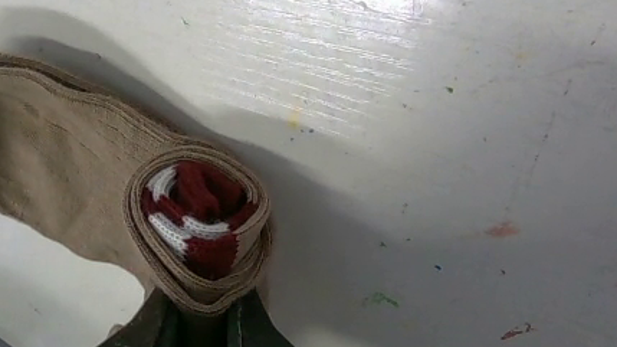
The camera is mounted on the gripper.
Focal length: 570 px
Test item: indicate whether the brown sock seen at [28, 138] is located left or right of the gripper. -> left
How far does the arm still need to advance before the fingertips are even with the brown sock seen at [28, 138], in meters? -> 0.052 meters
